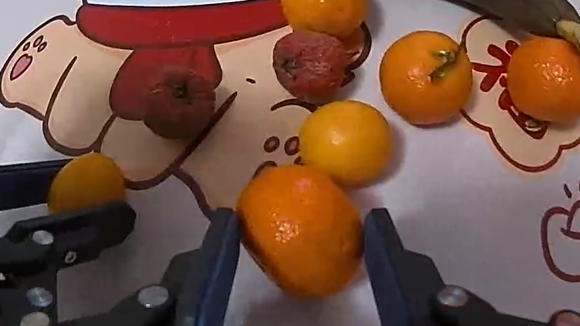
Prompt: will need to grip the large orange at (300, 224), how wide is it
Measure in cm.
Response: 4.5 centimeters

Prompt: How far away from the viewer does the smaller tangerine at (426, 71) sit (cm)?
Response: 14.9 centimeters

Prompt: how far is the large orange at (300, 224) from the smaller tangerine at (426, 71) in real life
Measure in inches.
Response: 3.0 inches

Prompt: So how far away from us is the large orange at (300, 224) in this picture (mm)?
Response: 113 millimeters

